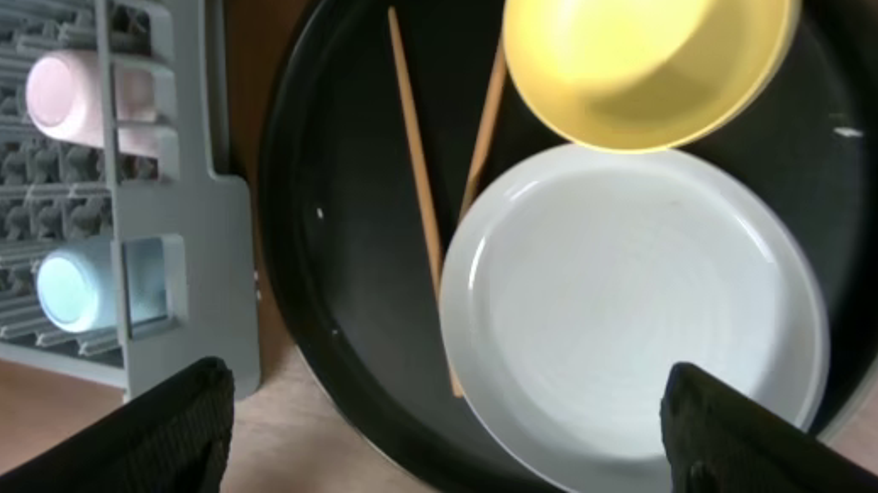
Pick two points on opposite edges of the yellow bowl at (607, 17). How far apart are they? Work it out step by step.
Actual size ~ 12.0 cm
Endpoints: (504, 17), (797, 17)
Apparent size = 797 - 504 = 293 px
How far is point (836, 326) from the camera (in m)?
0.245
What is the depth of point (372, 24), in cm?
35.6
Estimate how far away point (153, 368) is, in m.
0.348
